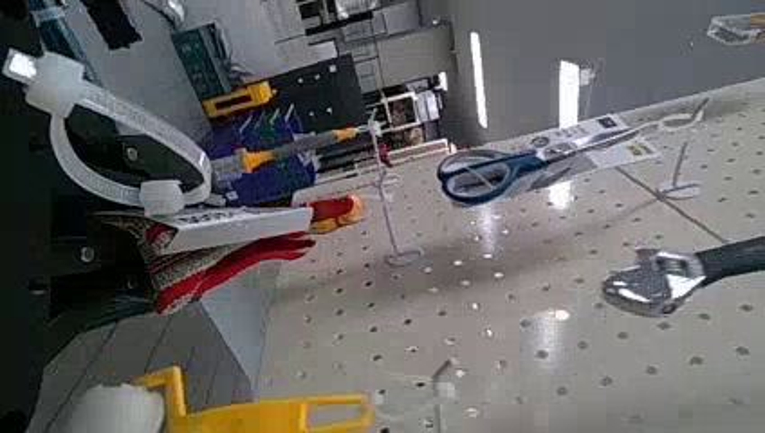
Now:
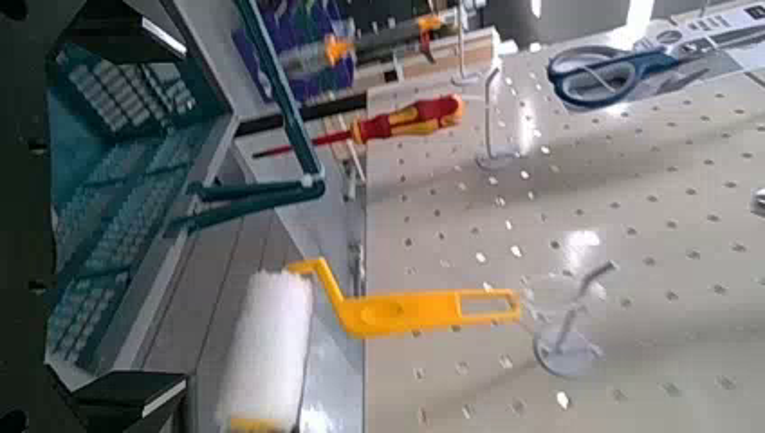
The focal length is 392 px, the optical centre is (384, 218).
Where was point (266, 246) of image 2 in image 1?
[193, 354]
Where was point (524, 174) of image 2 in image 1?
[428, 269]
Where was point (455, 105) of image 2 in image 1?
[350, 204]
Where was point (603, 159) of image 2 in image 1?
[501, 252]
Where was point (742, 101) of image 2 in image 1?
[620, 196]
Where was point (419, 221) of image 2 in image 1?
[321, 321]
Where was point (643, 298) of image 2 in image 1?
[533, 396]
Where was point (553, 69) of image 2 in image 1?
[441, 170]
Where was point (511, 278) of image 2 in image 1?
[404, 380]
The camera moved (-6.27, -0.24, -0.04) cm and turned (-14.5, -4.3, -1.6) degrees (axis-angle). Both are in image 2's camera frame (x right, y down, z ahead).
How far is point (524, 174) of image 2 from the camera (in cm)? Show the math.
Same point in image 1: (428, 269)
Lens distortion: small
With the camera's turn undone = (428, 269) rotated by (14.5, 4.3, 1.6) degrees = (458, 171)
Shift in x = 458 - 524 = -66 px
Pixels from centre = 458 - 384 = 74 px
Depth = (focal length * move right - pixels from centre * move ahead) / shift = (392 * (-6.27) - 74 * (-0.04)) / (-66) = (-2457.84 - (-2.96)) / (-66) = -2454.88 / (-66) = 37.2 cm
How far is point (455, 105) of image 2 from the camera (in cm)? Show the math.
Same point in image 1: (350, 204)
Lens distortion: small
With the camera's turn undone = (350, 204) rotated by (14.5, 4.3, 1.6) degrees = (381, 101)
Shift in x = 381 - 455 = -74 px
Pixels from centre = 381 - 384 = -3 px
Depth = (focal length * move right - pixels from centre * move ahead) / shift = (392 * (-6.27) - (-3) * (-0.04)) / (-74) = (-2457.84 - 0.12) / (-74) = -2457.96 / (-74) = 33.2 cm
